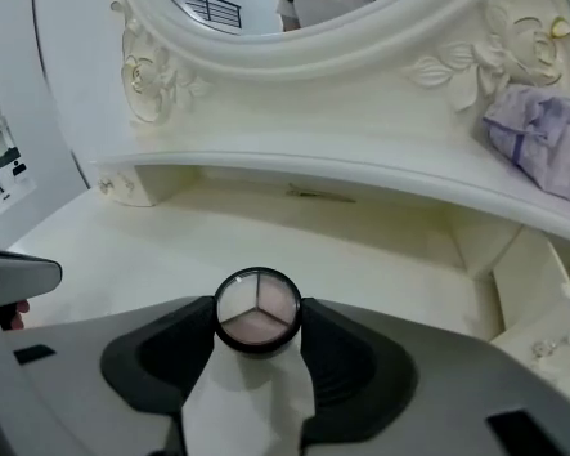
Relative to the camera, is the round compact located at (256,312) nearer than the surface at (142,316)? No
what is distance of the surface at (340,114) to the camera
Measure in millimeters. The camera sees the surface at (340,114) at a depth of 184 mm.
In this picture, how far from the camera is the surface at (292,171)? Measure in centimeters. Relative to the camera, the surface at (292,171) sits at a depth of 12.4 cm.
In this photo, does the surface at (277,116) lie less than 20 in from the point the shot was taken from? Yes
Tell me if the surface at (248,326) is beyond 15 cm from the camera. No
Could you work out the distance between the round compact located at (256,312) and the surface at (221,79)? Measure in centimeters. In the real scene, the round compact located at (256,312) and the surface at (221,79) are separated by 25.3 cm, point to point.
